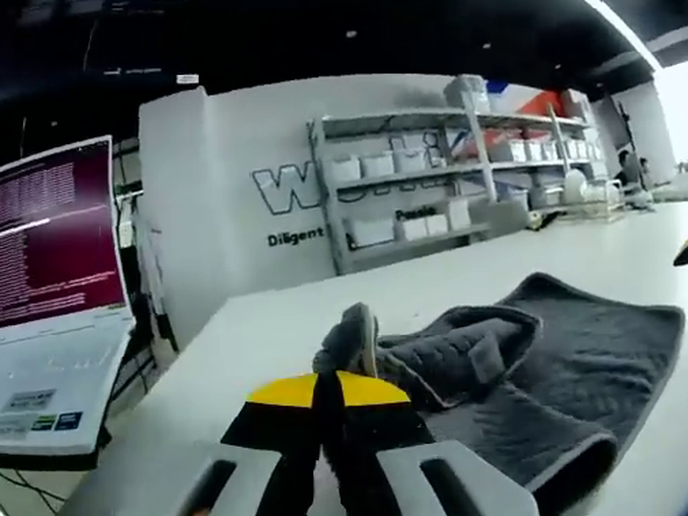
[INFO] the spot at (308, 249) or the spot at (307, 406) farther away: the spot at (308, 249)
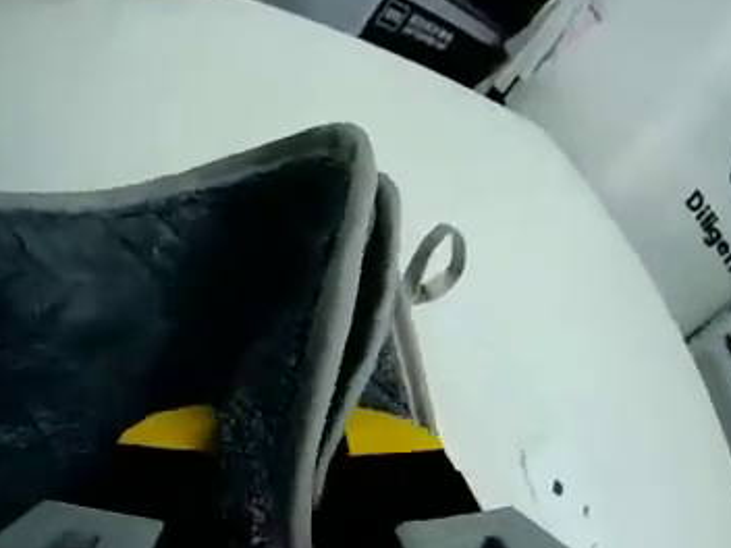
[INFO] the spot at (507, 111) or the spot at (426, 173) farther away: the spot at (507, 111)
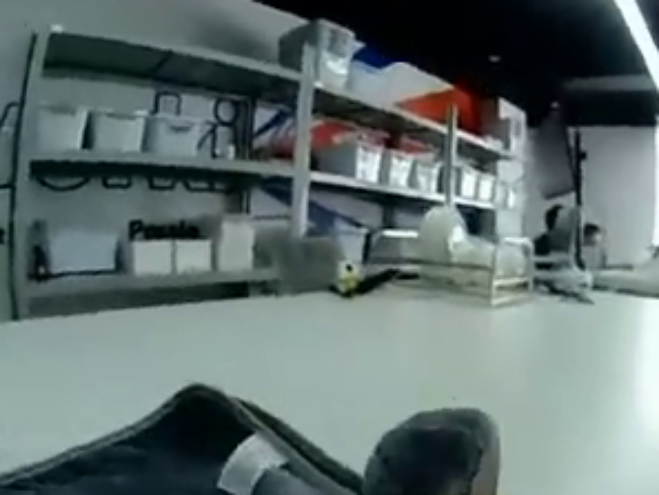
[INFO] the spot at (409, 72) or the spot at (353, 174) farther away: the spot at (409, 72)
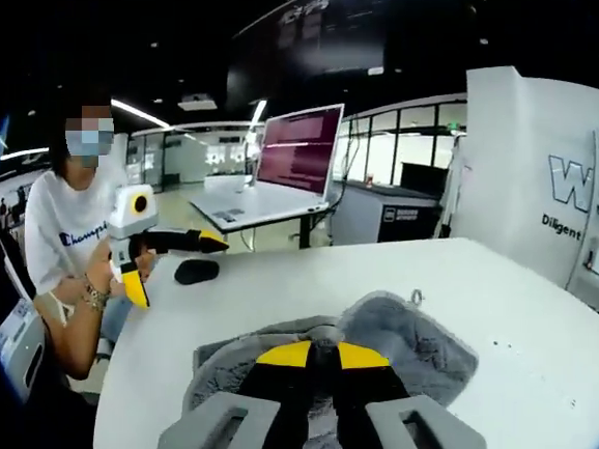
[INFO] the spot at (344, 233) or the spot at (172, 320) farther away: the spot at (344, 233)
